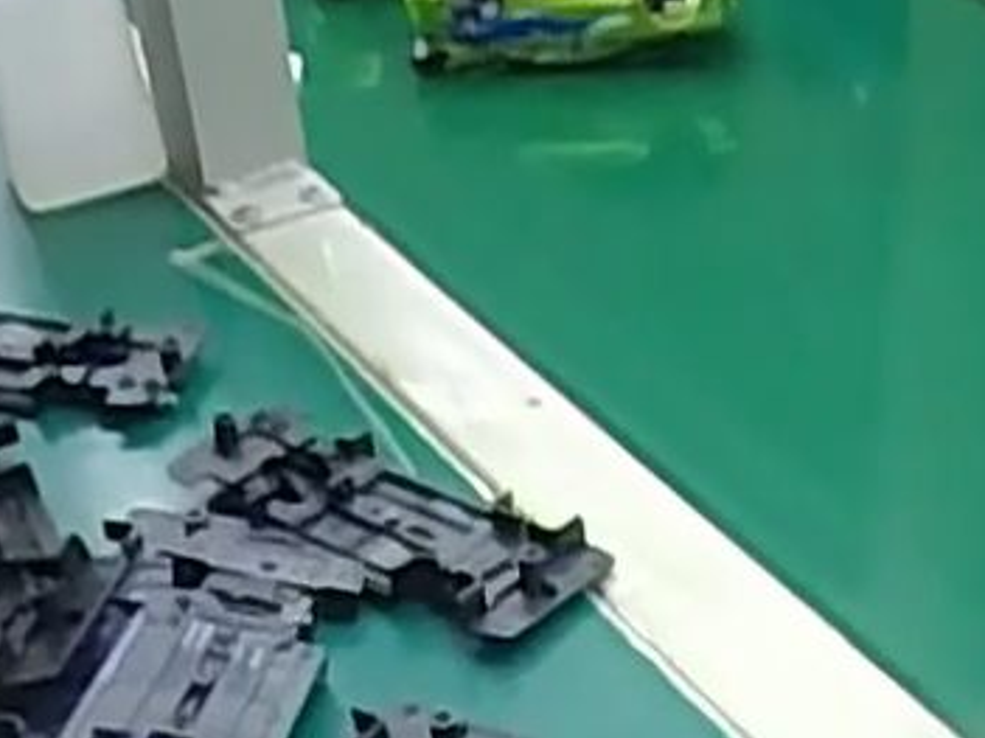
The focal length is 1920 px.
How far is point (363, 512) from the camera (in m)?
0.503
